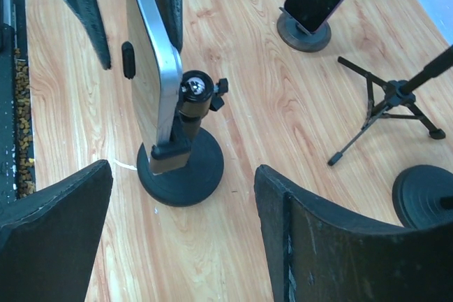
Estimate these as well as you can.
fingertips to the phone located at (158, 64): 2 in.
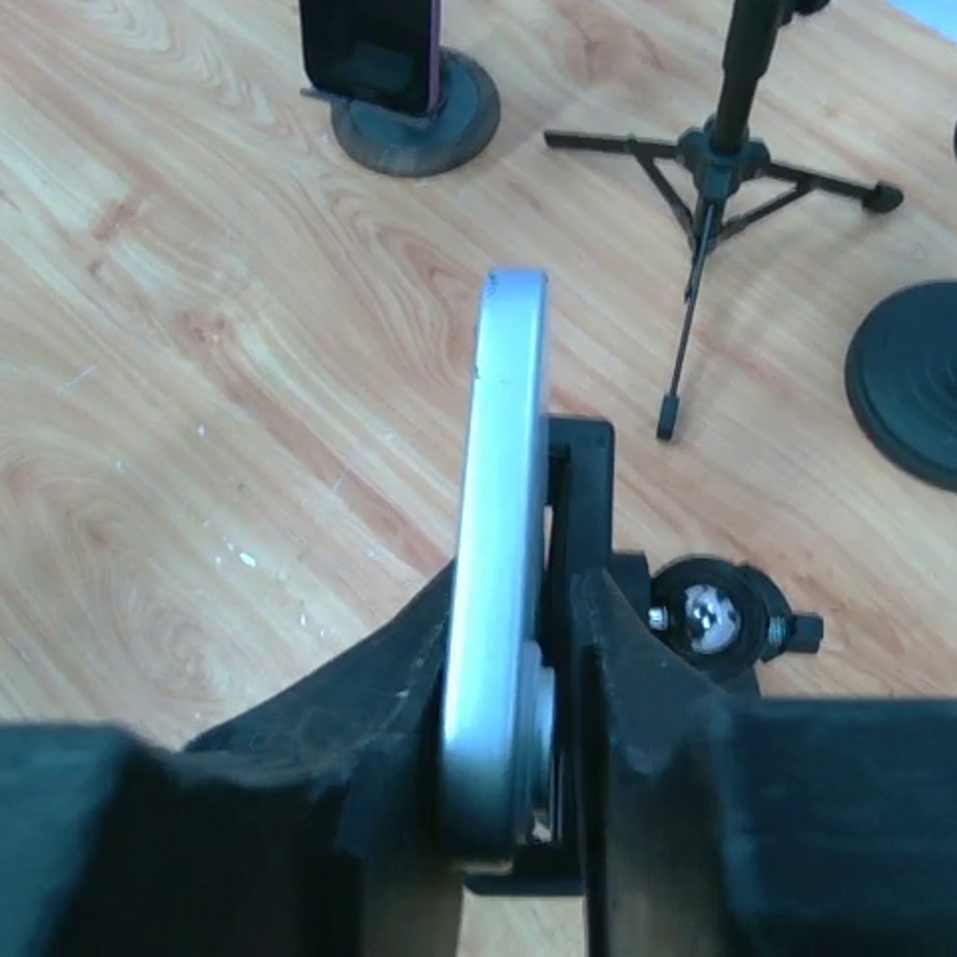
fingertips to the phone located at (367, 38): 14 in.
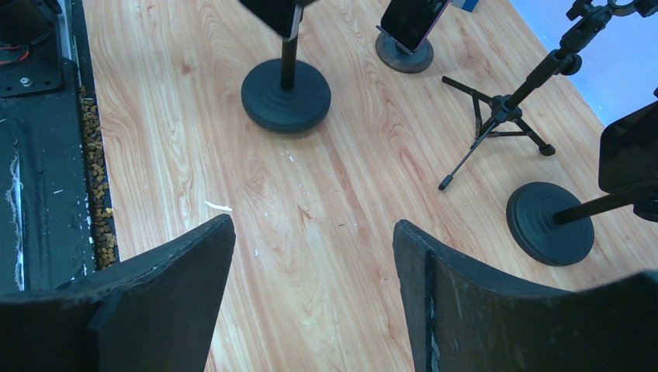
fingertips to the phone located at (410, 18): 16 in.
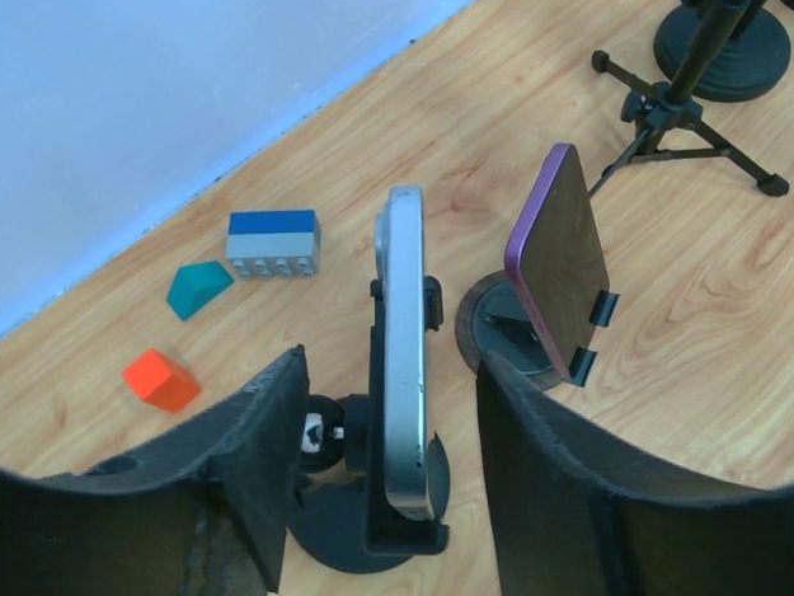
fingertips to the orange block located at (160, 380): 10 in.
